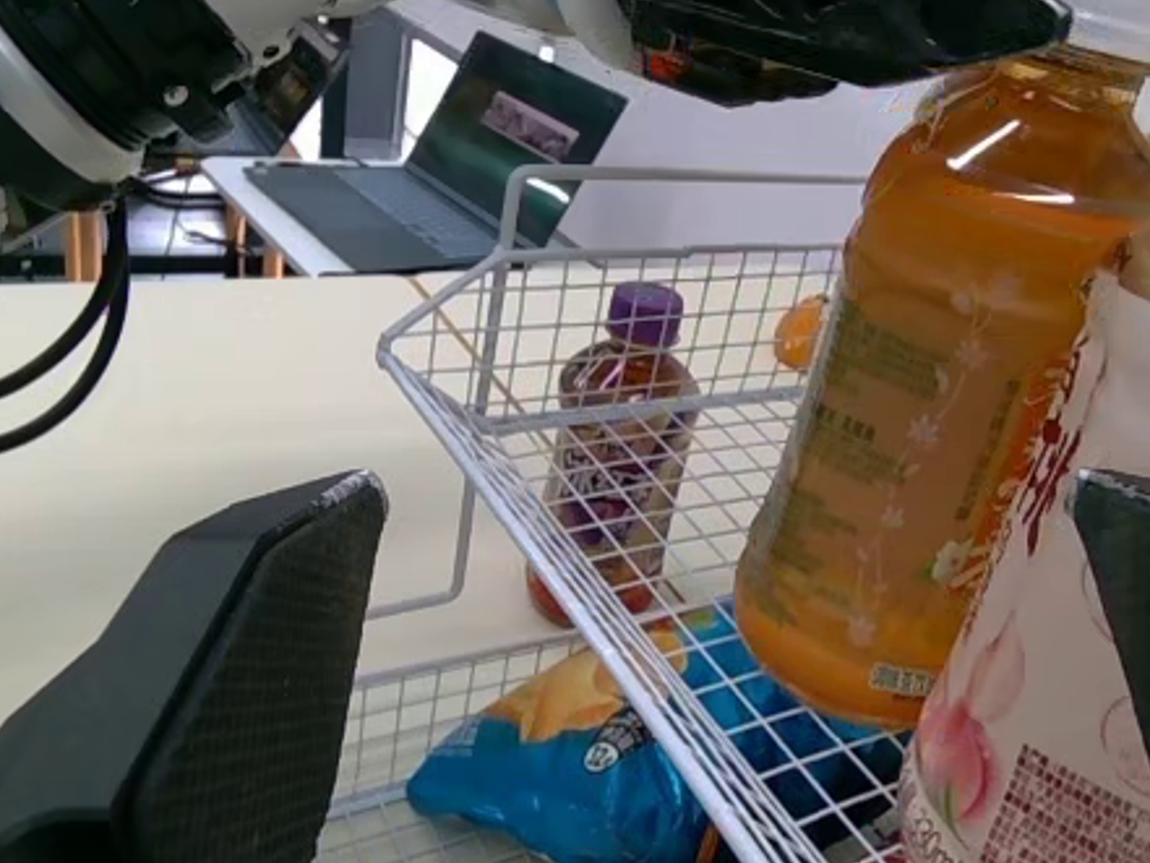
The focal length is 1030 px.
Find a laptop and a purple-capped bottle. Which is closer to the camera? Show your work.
Laptop: pixel (423, 215), depth ≈ 131.7 cm
Purple-capped bottle: pixel (619, 462), depth ≈ 41.0 cm
Compare the depths: 41.0 < 131.7
Closer to the camera: purple-capped bottle
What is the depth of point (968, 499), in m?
0.203
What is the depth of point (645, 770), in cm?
27.0
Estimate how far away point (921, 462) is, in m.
0.203
